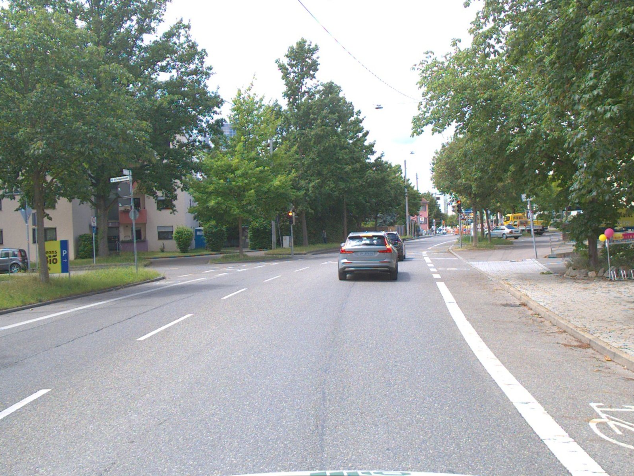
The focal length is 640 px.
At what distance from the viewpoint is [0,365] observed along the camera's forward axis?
806 centimetres

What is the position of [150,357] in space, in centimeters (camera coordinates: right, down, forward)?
(-208, 142, 805)

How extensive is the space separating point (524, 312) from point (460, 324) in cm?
259

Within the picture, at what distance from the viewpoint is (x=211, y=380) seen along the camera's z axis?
21.7ft

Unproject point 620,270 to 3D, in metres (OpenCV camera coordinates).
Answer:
(8.75, 0.89, 18.31)

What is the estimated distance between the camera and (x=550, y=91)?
11858mm

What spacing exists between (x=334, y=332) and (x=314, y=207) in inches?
2051

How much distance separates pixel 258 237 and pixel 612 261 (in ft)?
150

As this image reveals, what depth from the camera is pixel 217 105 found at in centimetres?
4838

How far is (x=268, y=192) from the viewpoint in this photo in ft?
140

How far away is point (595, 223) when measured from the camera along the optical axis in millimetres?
18830

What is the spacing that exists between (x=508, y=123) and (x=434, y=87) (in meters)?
4.77

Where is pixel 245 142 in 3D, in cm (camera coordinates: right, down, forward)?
(-495, -624, 4421)

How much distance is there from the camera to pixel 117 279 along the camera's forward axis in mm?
22738

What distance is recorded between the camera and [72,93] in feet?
59.4

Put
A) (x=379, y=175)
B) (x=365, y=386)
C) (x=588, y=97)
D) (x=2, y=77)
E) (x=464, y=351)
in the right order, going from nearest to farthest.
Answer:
(x=365, y=386)
(x=464, y=351)
(x=588, y=97)
(x=2, y=77)
(x=379, y=175)

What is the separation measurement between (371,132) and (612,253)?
51.4 meters

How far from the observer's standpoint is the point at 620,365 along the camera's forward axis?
7628 millimetres

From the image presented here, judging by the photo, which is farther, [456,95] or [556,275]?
[556,275]

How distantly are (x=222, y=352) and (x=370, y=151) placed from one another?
60.6 m

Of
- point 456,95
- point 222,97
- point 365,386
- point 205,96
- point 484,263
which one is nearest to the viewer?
point 365,386

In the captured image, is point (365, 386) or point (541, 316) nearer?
point (365, 386)

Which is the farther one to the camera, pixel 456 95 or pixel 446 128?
pixel 446 128
